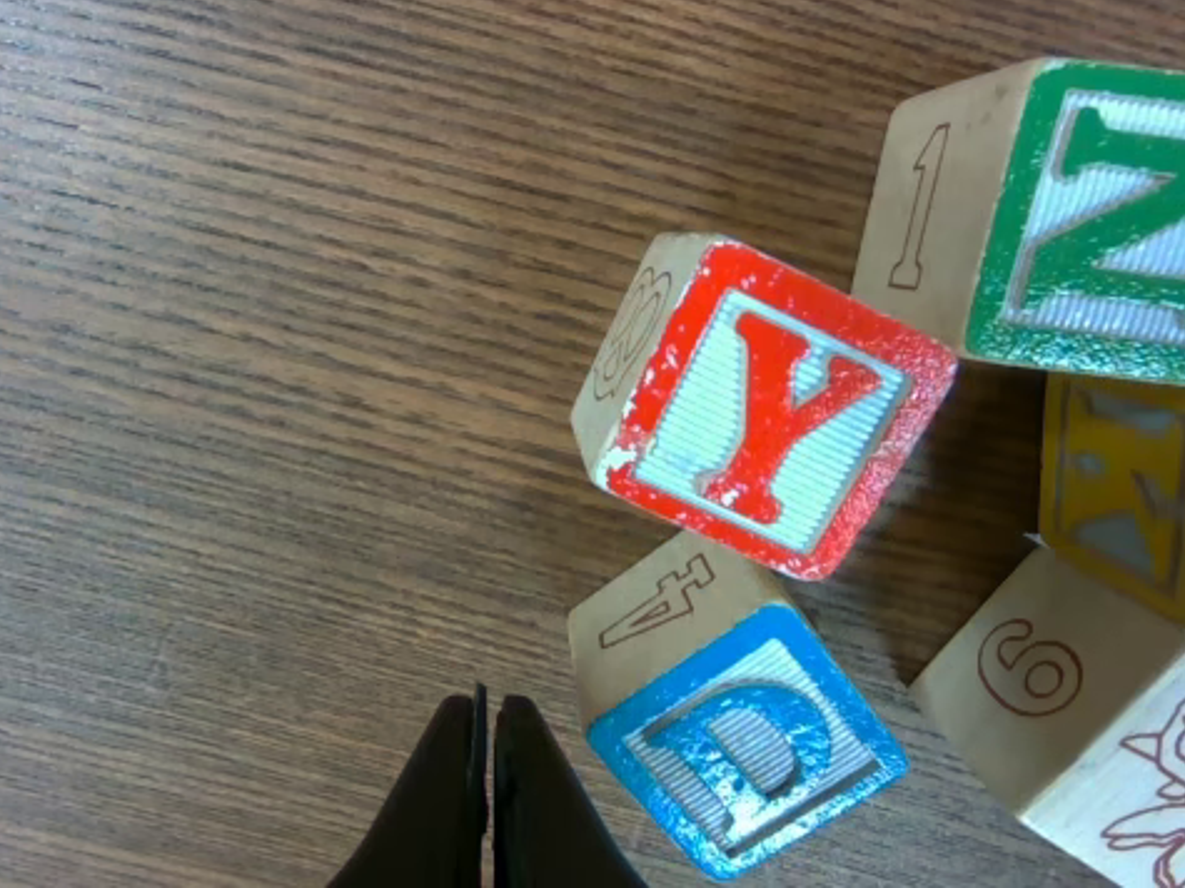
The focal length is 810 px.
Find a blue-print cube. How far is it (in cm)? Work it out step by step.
Position in the image: (737, 734)
Opposite edges: (620, 777), (814, 637)
Apparent span = sqrt((814 - 620)**2 + (777 - 637)**2) = 239 px
True span ~ 2.9 cm
Depth = focal length * true span / apparent span = 810 * 2.9 / 239 = 9.8 cm
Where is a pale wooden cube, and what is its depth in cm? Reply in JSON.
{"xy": [1121, 734], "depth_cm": 9.5}
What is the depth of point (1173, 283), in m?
0.082
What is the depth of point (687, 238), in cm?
9.2
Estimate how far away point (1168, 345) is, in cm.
8.4
